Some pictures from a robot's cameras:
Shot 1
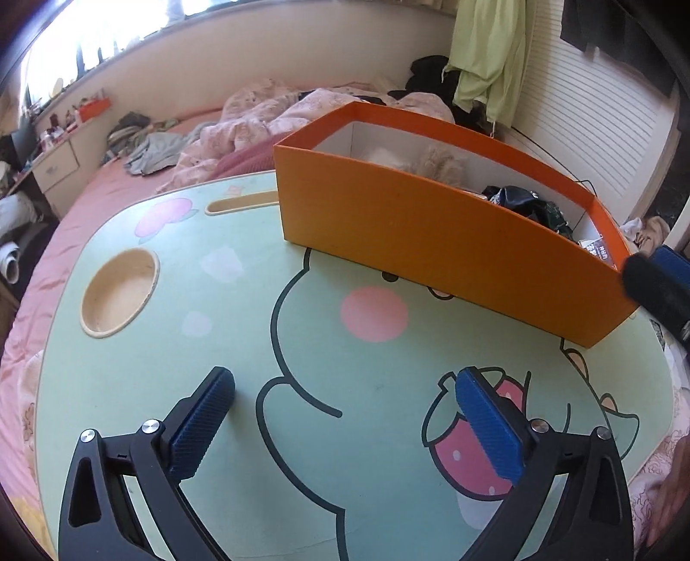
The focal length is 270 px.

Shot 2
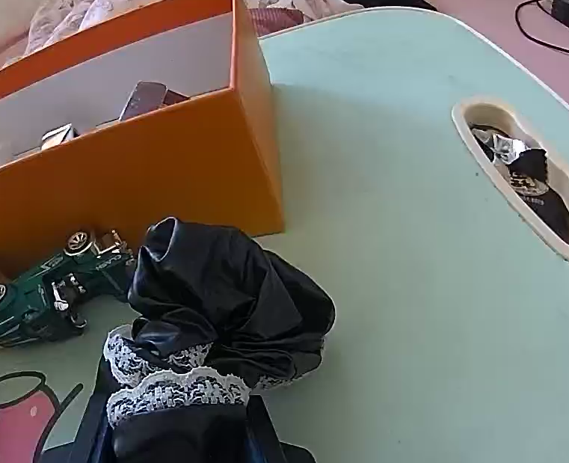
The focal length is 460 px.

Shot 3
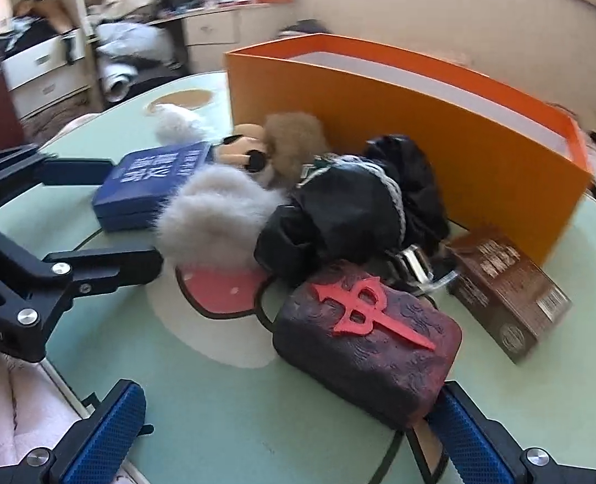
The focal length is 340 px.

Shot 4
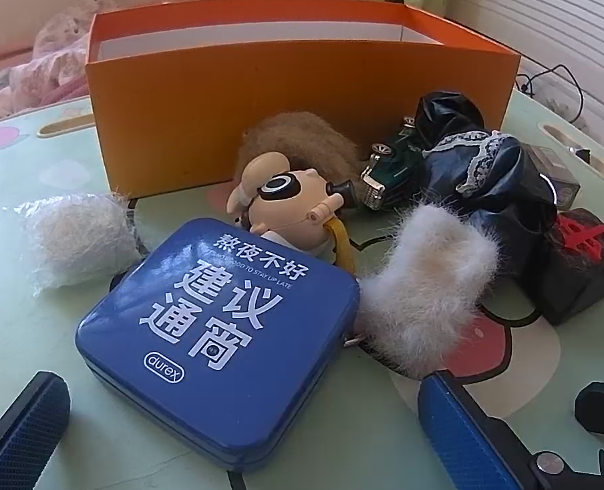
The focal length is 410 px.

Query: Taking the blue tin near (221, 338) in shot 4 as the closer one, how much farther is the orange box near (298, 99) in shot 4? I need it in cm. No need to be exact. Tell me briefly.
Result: 7 centimeters.
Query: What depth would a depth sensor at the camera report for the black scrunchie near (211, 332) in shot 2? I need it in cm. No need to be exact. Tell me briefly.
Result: The depth is 11 centimeters.
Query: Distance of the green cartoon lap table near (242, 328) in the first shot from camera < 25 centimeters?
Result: Yep.
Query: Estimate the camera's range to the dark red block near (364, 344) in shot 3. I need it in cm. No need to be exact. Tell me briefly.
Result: 10 centimeters, roughly.
